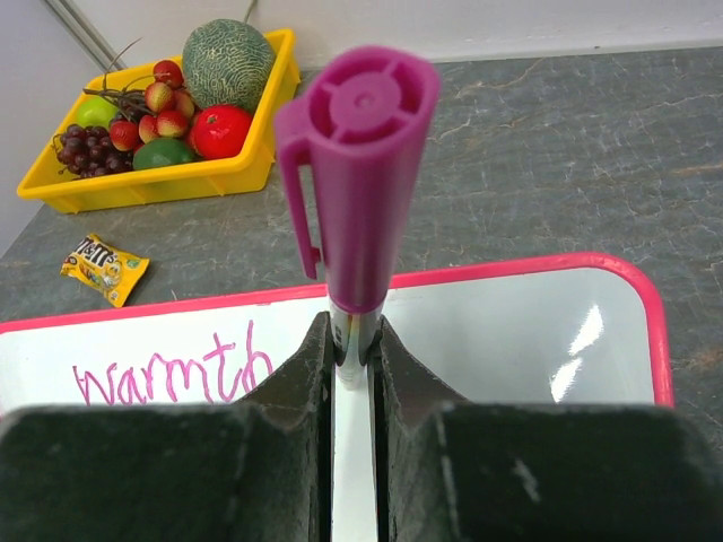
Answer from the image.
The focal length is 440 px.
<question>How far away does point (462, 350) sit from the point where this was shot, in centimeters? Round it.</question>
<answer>18 cm</answer>
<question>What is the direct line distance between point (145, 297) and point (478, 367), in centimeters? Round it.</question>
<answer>43 cm</answer>
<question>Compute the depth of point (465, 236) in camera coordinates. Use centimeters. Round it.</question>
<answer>41 cm</answer>
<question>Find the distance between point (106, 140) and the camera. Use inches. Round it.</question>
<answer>24 in</answer>
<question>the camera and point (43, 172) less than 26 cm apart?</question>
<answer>Nope</answer>
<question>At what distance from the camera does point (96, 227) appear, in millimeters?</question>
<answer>598 mm</answer>
